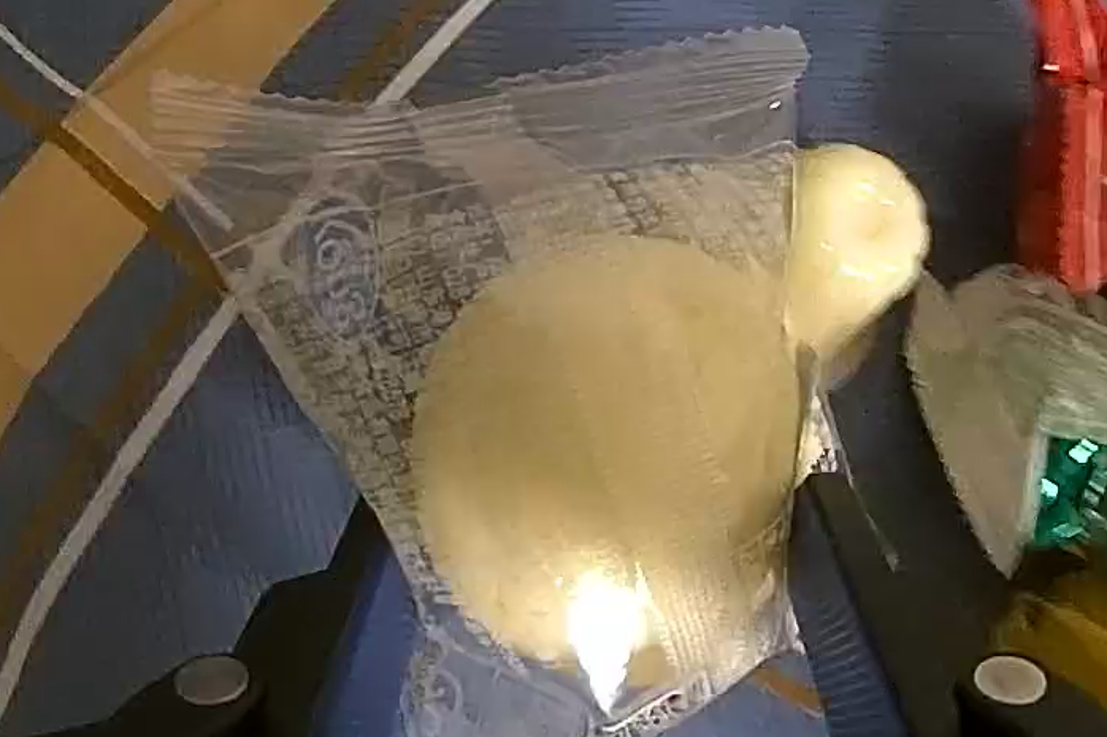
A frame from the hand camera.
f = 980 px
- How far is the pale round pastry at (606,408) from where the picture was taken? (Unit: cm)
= 10.2
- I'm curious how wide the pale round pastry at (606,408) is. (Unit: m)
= 0.043
